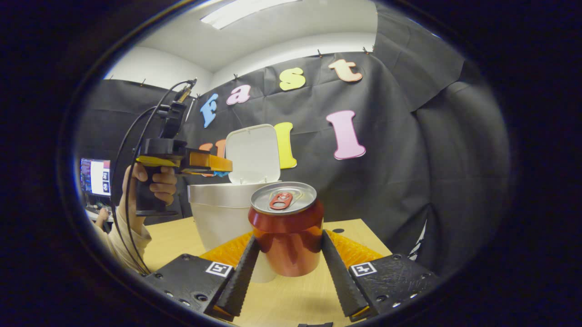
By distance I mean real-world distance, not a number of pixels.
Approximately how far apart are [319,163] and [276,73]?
2.854 feet

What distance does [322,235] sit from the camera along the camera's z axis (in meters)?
0.129

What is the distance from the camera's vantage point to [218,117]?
39.77 inches

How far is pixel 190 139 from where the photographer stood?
3.615ft

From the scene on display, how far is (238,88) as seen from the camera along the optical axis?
3.255ft

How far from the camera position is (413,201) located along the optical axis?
1.808 ft

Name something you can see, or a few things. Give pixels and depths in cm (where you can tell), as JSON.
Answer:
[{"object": "lit screen", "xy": [95, 177]}, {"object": "bin", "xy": [218, 213], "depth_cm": 23.6}, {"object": "red pop can", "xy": [286, 234], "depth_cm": 9.4}, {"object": "wooden desktop", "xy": [291, 299]}]

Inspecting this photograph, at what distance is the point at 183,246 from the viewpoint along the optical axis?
37.8 centimetres

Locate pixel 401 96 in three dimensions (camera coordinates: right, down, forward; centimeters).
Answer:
(63.1, -47.5, 56.7)

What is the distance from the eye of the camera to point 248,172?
17.40 inches

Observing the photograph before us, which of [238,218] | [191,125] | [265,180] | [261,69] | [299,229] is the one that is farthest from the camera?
[191,125]

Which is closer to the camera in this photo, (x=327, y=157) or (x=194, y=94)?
(x=327, y=157)

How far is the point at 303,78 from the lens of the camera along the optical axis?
32.72 inches

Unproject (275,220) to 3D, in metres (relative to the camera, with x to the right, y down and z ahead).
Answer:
(-0.012, 0.041, 0.096)

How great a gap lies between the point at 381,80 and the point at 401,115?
294 mm

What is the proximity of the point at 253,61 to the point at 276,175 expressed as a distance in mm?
1986

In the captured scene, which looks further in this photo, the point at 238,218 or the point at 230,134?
the point at 230,134

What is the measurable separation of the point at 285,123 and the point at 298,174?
0.351 meters
